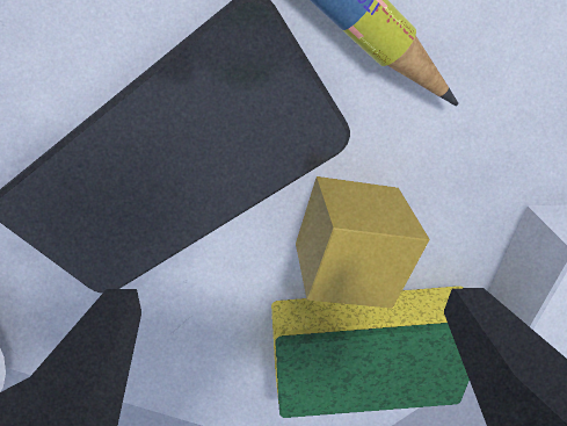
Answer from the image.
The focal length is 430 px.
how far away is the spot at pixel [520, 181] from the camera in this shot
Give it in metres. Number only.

0.214

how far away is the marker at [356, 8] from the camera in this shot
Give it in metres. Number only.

0.145

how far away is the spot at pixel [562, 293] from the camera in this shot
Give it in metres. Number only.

0.207

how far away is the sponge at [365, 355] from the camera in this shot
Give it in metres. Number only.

0.230

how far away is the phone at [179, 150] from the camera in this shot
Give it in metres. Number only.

0.176

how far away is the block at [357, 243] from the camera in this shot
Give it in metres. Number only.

0.173

